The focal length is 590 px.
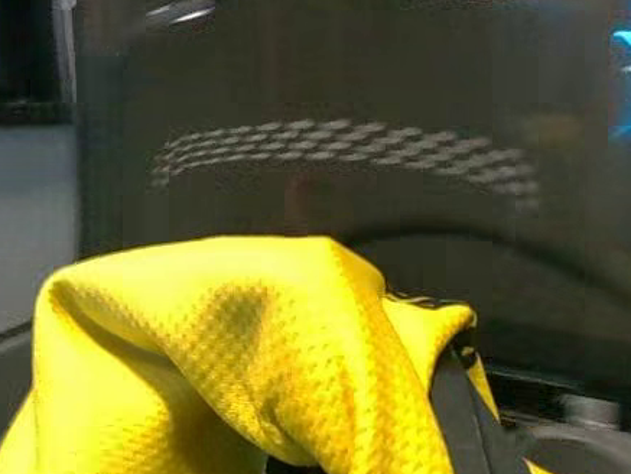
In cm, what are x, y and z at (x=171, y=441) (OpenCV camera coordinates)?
(-2.0, 2.9, 8.0)

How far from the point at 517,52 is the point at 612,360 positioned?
15.3 cm

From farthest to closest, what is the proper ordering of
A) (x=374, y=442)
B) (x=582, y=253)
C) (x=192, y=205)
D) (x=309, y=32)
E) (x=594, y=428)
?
(x=192, y=205)
(x=309, y=32)
(x=582, y=253)
(x=594, y=428)
(x=374, y=442)

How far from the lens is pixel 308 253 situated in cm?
7.6

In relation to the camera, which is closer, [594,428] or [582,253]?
[594,428]

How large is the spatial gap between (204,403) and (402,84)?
250 millimetres

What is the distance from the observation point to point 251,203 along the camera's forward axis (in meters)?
0.368

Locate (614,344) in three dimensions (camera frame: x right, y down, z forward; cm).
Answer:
(14.3, 5.1, 27.8)

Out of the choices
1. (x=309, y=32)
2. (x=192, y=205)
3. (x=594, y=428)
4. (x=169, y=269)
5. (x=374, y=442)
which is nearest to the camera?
(x=374, y=442)

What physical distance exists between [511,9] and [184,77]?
198mm

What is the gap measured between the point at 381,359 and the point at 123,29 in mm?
376

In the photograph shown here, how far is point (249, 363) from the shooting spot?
2.86 inches

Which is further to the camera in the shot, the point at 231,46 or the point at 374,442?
the point at 231,46

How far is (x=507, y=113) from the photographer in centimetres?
28.2

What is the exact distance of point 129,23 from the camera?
0.381 meters

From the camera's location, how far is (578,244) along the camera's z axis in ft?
0.911

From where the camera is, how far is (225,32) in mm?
342

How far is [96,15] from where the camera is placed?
39.6 centimetres

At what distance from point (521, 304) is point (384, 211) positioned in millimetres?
88

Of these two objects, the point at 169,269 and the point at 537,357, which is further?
the point at 537,357

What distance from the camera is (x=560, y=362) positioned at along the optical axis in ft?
0.953

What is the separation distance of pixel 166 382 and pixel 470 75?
24.5 cm

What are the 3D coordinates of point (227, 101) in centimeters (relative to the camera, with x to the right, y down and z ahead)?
(-5.4, -8.2, 35.6)
